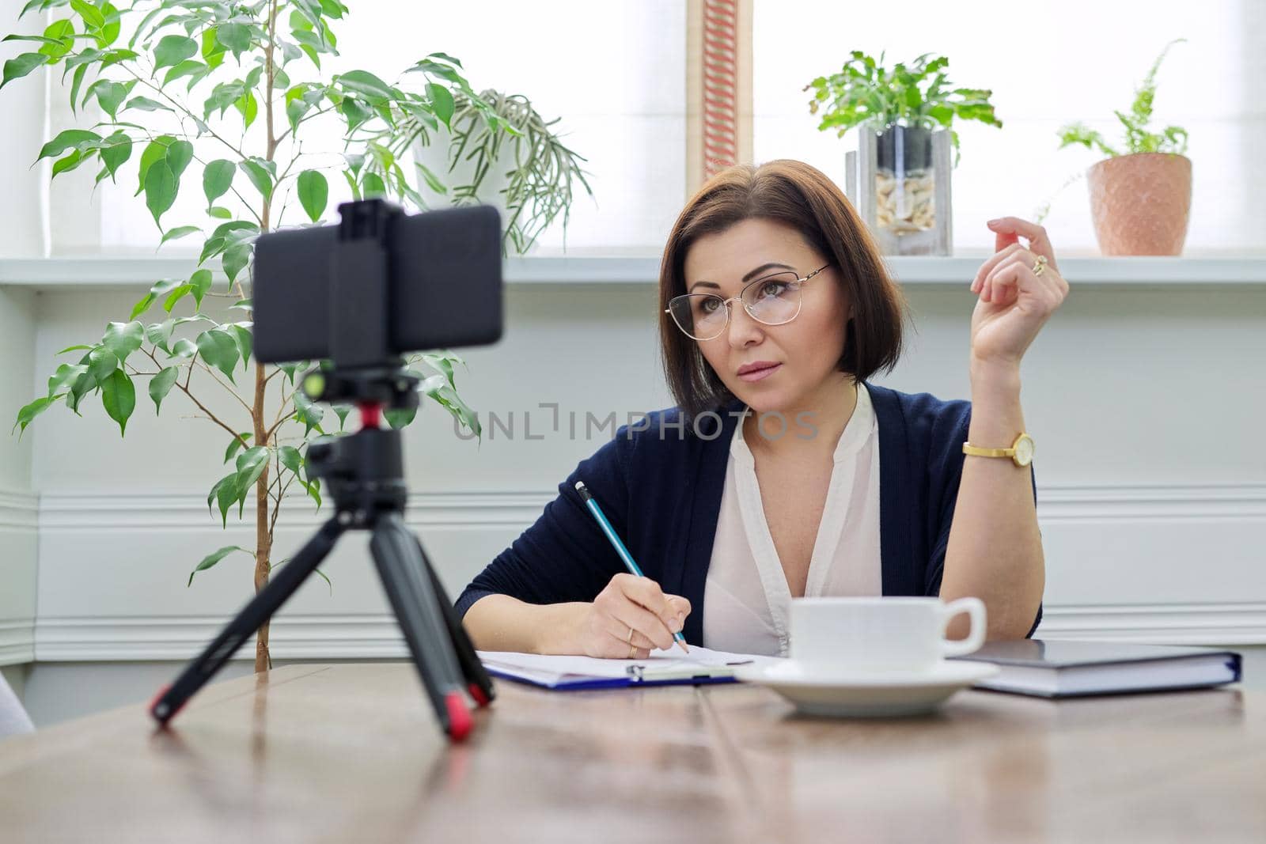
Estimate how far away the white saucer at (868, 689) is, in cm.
59.7
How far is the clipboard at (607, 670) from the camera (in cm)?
82.8
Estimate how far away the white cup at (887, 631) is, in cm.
60.6
